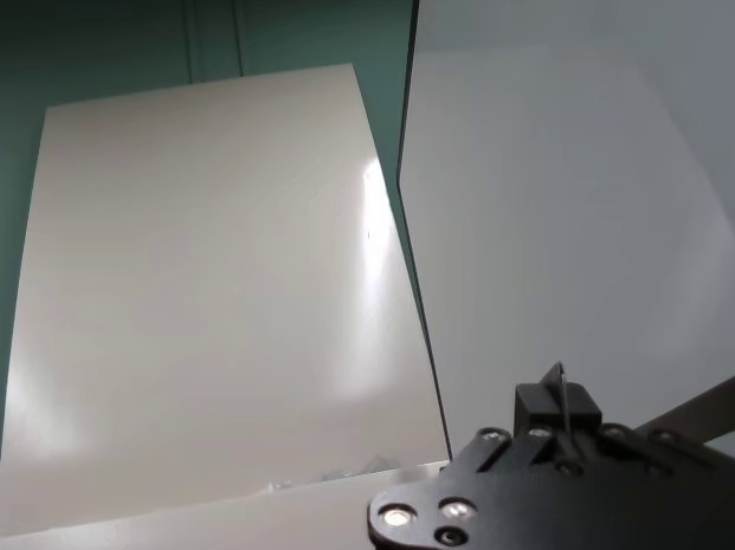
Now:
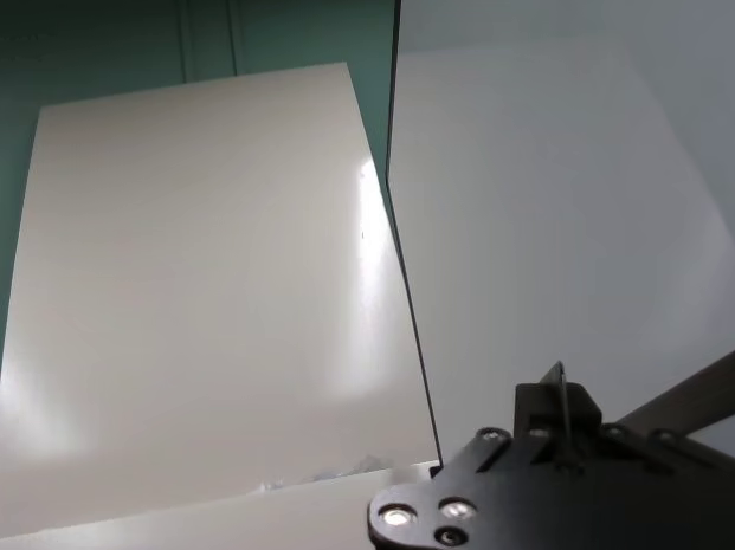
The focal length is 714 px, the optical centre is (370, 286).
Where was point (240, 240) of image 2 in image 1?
[246, 241]
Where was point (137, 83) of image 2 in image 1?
[143, 84]
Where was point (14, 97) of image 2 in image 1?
[20, 97]
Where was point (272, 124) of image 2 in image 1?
[278, 125]
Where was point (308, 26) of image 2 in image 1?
[313, 28]
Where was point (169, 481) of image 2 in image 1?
[176, 481]
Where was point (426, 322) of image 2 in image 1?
[437, 322]
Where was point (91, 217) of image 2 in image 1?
[97, 217]
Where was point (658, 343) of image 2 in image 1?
[691, 338]
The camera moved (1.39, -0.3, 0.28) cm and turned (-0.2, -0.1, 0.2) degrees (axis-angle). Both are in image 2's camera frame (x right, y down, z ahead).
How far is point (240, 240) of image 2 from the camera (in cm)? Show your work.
In image 1: (246, 241)
Lens distortion: small
With the camera's turn undone = (246, 241) rotated by (0.2, 0.1, -0.2) degrees = (247, 239)
Shift in x = 247 - 240 = 7 px, too small to triangulate
Estimated depth ≈ 156.7 cm
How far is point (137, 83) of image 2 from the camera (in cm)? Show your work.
In image 1: (143, 84)
Lens distortion: small
With the camera's turn undone = (143, 84) rotated by (0.2, 0.1, -0.2) degrees = (143, 82)
Shift in x = 143 - 137 = 6 px, too small to triangulate
Estimated depth ≈ 188.0 cm
